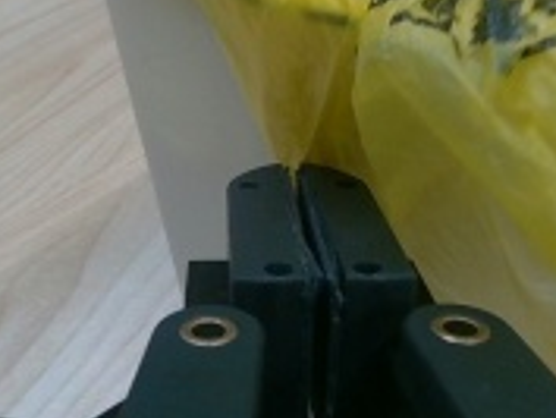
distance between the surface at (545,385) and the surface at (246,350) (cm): 3.0
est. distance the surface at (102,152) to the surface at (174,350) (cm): 23.9
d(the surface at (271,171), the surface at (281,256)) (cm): 3.5
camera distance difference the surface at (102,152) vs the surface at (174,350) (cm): 22.6
